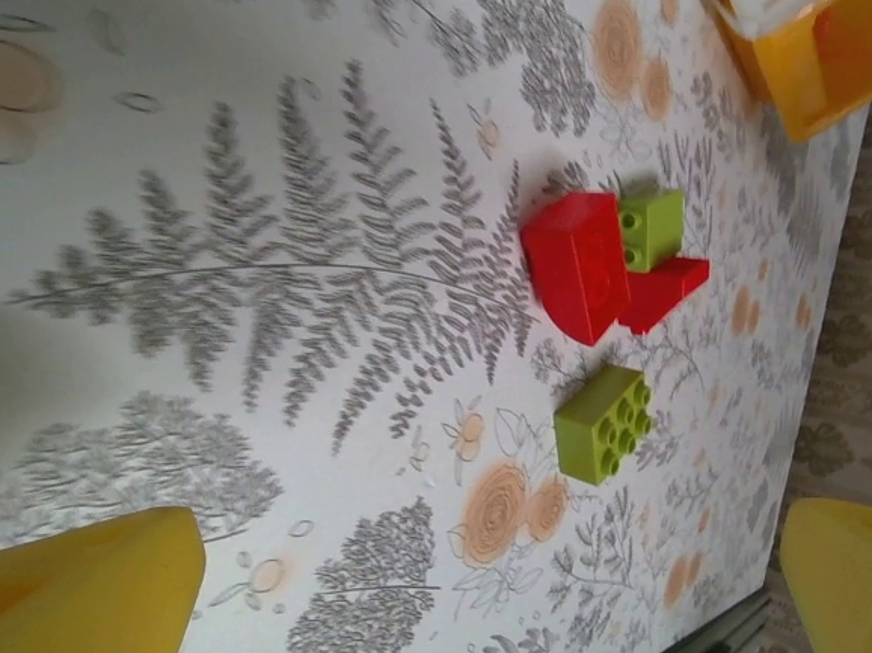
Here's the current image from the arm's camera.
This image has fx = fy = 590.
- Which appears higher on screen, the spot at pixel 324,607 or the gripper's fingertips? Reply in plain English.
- The gripper's fingertips are higher in the frame.
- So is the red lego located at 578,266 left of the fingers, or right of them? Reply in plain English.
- Should be right.
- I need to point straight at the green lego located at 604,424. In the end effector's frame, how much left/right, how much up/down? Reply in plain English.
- Move the gripper 1.9 inches to the right and 2.9 inches down.
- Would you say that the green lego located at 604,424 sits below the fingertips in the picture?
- No.
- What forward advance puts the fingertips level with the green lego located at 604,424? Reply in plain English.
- About 5.1 inches, forward only.
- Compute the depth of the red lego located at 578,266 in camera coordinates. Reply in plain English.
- It's 7.8 inches away.
